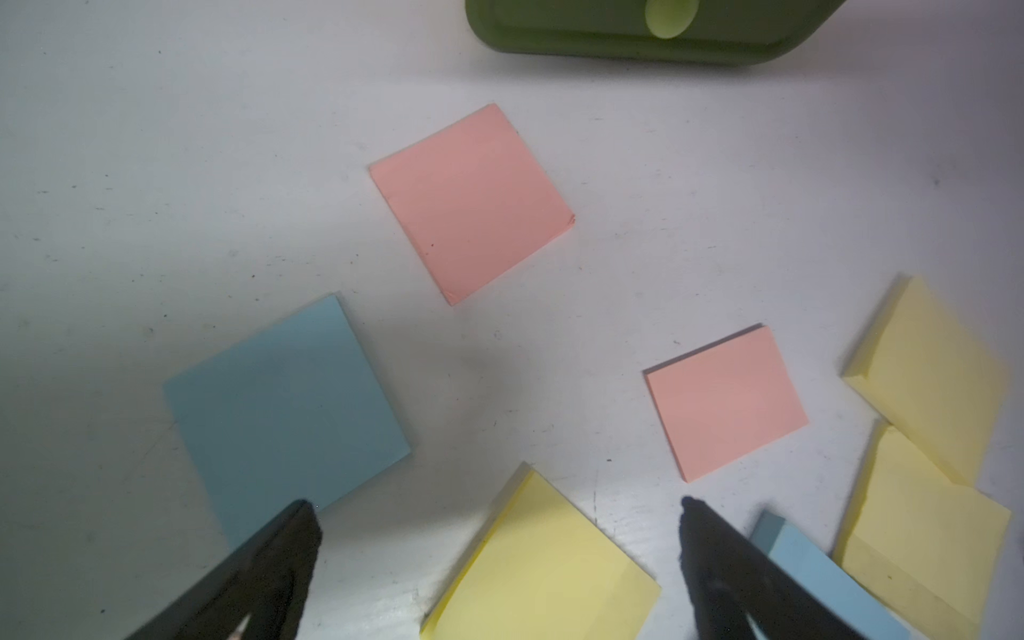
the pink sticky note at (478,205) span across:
8 cm
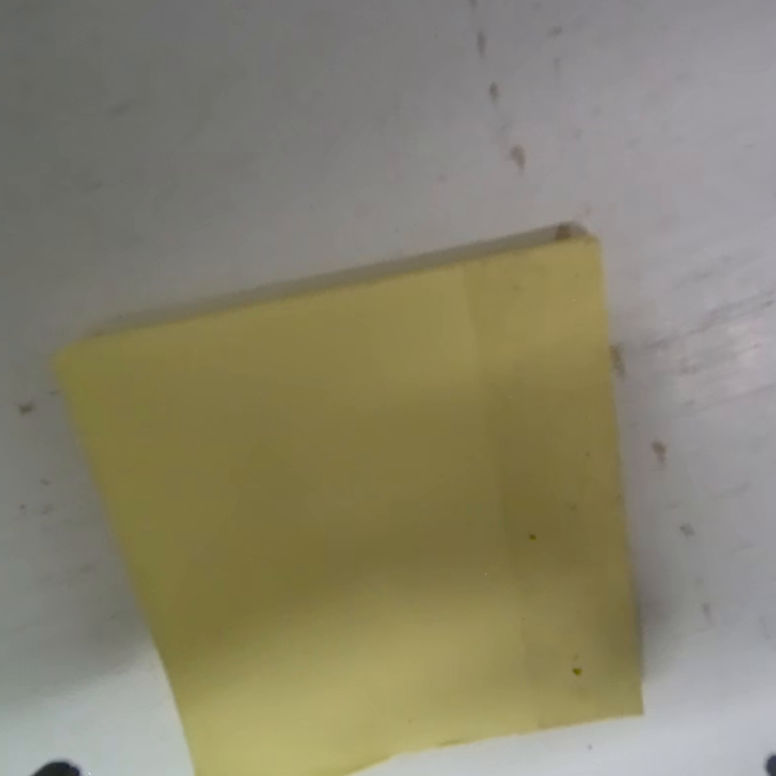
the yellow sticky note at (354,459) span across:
8 cm
